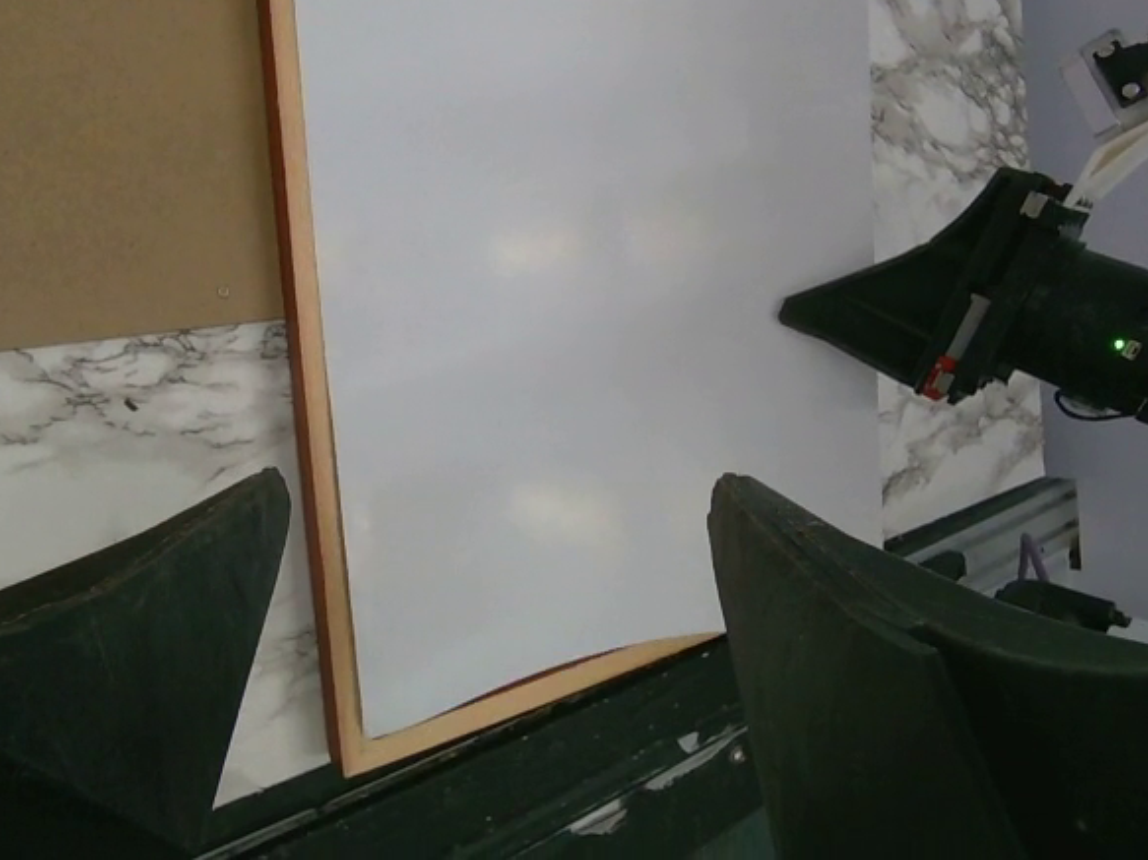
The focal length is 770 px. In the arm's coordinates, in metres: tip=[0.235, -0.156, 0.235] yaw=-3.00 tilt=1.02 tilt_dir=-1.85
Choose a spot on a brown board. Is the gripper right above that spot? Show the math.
Brown board: at (85, 172)
Spot straight below the gripper: (239, 450)
Gap right in the image ≈ -0.059 m
Gap up in the image ≈ 0.109 m
Image right, in the arm's axes = (cos(yaw), sin(yaw)) = (cos(-3.00), sin(-3.00)) = (-0.990, -0.141)
Image up, in the arm's axes = (-sin(yaw), cos(yaw)) = (0.141, -0.990)
Move = gap right × image right + gap up × image up = -0.059 × (-0.990, -0.141) + 0.109 × (0.141, -0.990) = (0.074, -0.100) m
Goal = tip + move = (0.235, -0.156) + (0.074, -0.100) = (0.309, -0.256) m
Distance to move = √(0.074² + (-0.100)²) = 0.124 m
Lined up (within 0.02 m)? 0.124 ≥ 0.02, so no
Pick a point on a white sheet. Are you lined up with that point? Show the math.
White sheet: at (589, 126)
Spot straight below the gripper: (239, 450)
Gap right in the image ≈ 0.158 m
Gap up in the image ≈ 0.157 m
Image right, in the arm's axes = (cos(yaw), sin(yaw)) = (cos(-3.00), sin(-3.00)) = (-0.990, -0.141)
Image up, in the arm's axes = (-sin(yaw), cos(yaw)) = (0.141, -0.990)
Move = gap right × image right + gap up × image up = 0.158 × (-0.990, -0.141) + 0.157 × (0.141, -0.990) = (-0.134, -0.178) m
Goal = tip + move = (0.235, -0.156) + (-0.134, -0.178) = (0.101, -0.334) m
Distance to move = √((-0.134)² + (-0.178)²) = 0.223 m
Lined up (within 0.02 m)? 0.223 ≥ 0.02, so no
